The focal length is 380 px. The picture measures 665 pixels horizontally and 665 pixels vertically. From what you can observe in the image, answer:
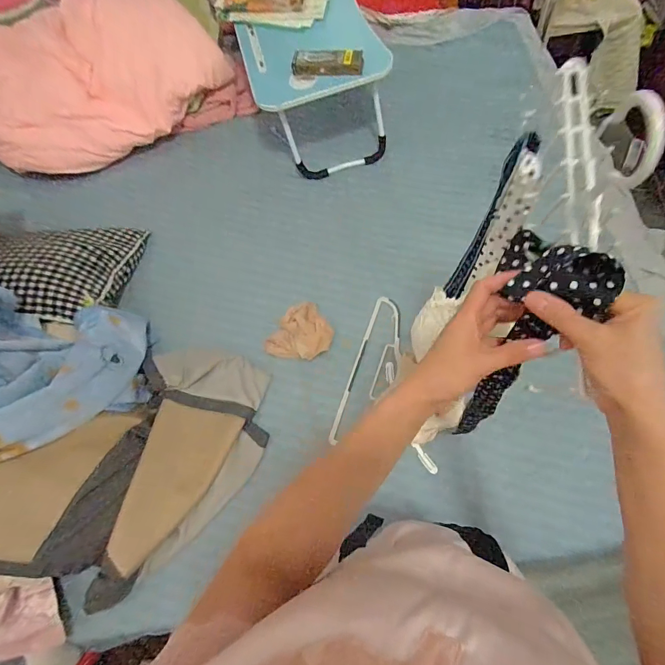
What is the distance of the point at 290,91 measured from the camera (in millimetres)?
1091

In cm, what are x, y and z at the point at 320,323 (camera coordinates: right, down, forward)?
(-2.3, -2.0, 99.4)

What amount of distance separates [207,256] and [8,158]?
0.668 m

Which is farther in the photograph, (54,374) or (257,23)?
(257,23)

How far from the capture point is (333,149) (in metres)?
1.399

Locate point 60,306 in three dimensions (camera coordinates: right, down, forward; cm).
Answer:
(-64.4, -5.9, 97.4)

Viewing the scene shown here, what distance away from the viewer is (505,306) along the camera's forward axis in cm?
36.4

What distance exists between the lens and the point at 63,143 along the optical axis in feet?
4.227

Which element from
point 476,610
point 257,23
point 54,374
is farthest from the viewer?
point 257,23

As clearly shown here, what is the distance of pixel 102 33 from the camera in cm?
133.0

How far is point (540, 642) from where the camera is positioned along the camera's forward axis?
0.767 feet

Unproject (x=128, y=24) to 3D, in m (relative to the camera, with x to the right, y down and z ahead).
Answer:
(-0.639, -0.976, 1.325)

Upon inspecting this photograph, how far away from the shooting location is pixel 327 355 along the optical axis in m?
0.975

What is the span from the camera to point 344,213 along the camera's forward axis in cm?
122.3

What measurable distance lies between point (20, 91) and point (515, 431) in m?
1.710

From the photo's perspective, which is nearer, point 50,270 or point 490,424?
point 490,424

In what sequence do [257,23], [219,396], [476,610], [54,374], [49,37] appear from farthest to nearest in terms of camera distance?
[49,37], [257,23], [219,396], [54,374], [476,610]

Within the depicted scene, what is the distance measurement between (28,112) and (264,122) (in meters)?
0.697

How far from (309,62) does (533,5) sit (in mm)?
1102

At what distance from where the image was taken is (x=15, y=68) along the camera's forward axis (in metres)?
1.290

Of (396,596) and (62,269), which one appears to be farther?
(62,269)

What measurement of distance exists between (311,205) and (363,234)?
190mm

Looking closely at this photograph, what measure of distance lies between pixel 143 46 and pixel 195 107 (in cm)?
21.4
